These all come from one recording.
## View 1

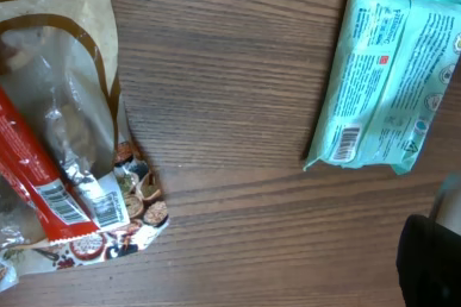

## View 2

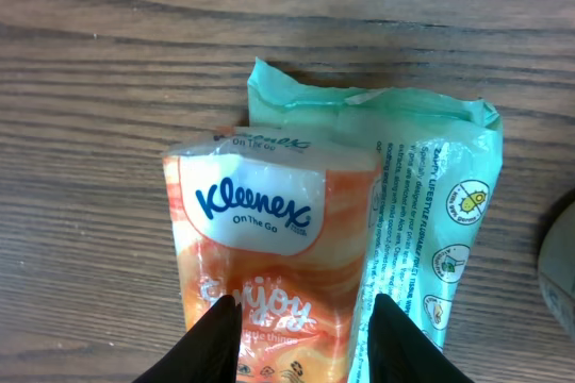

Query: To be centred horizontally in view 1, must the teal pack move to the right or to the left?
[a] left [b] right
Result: [a]
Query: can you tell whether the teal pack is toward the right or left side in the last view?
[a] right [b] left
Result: [a]
